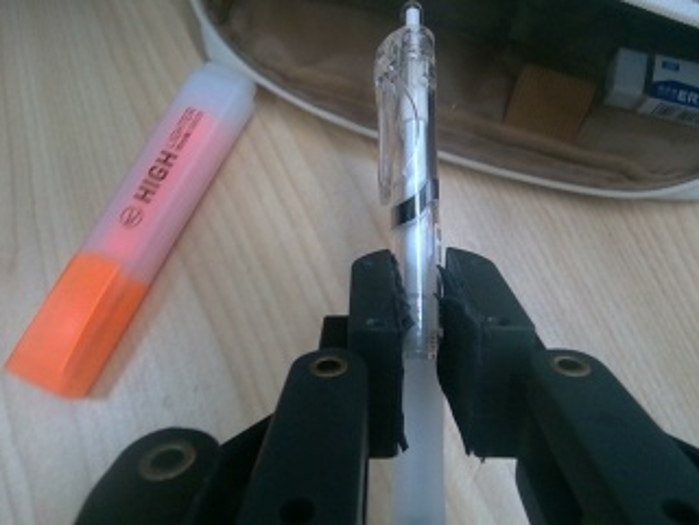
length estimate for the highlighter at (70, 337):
11.5 centimetres
